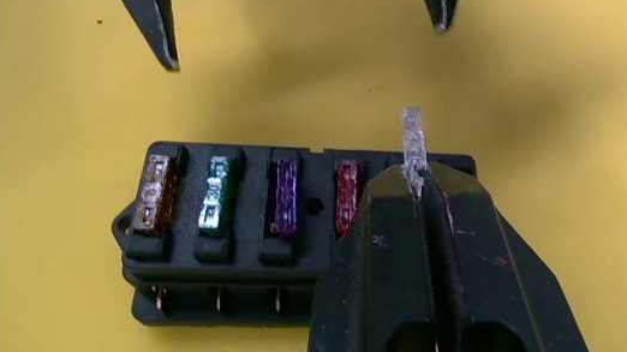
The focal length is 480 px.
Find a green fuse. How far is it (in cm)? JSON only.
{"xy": [220, 194], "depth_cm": 11.9}
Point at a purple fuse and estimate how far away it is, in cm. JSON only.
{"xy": [284, 227], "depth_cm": 11.6}
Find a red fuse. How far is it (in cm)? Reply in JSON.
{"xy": [347, 169], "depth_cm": 12.5}
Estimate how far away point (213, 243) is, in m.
0.114
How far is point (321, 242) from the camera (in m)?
0.118
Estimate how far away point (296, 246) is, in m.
0.117
